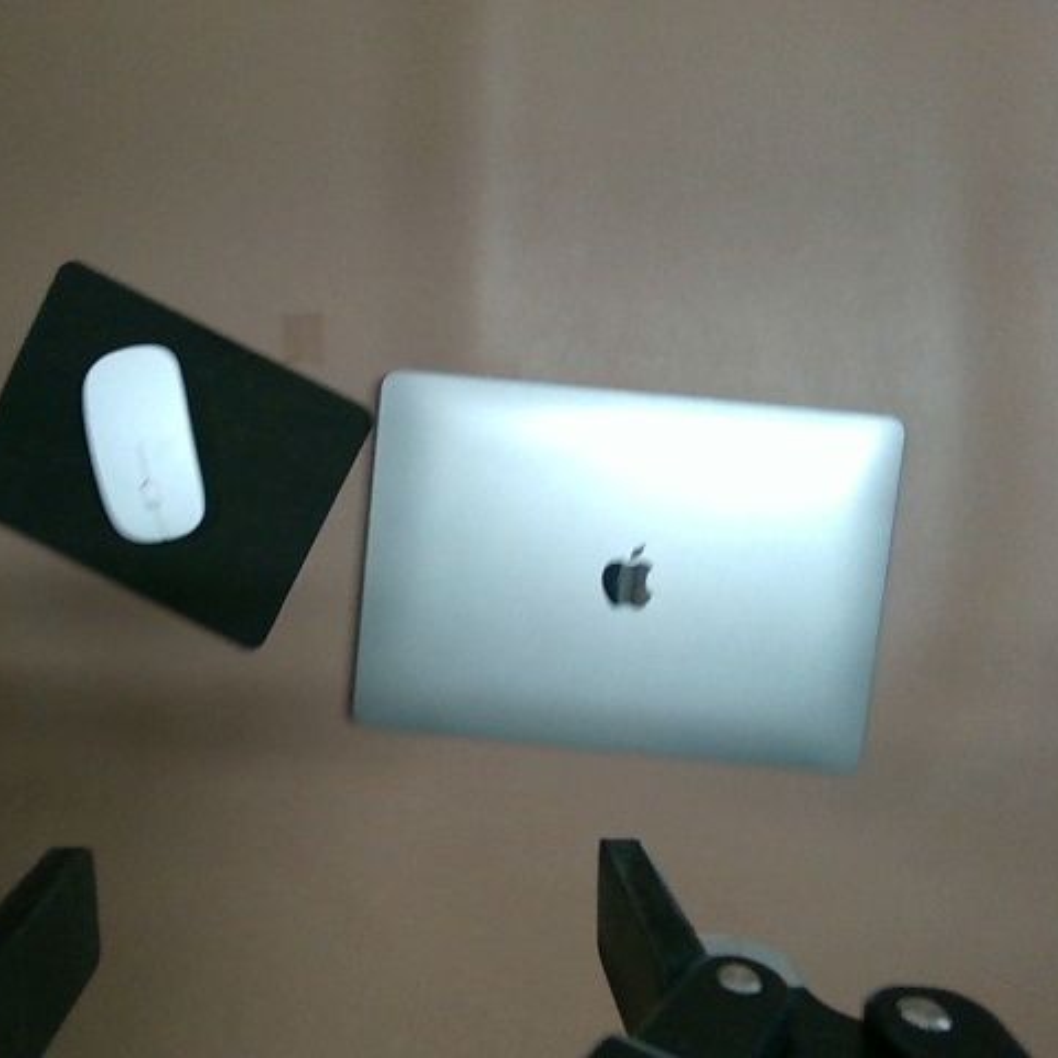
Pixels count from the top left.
How wide should I open the fingers to get around the slim silver-grey laptop?
A) 20.9 cm
B) 44.4 cm
C) 94.5 cm
A) 20.9 cm
How long would the slim silver-grey laptop be if I held it up to a ruler?
A) 58.6 cm
B) 113.3 cm
C) 218.9 cm
D) 30.4 cm
D) 30.4 cm
Estimate how far from the lens the slim silver-grey laptop is.
A) 95.0 cm
B) 49.9 cm
B) 49.9 cm
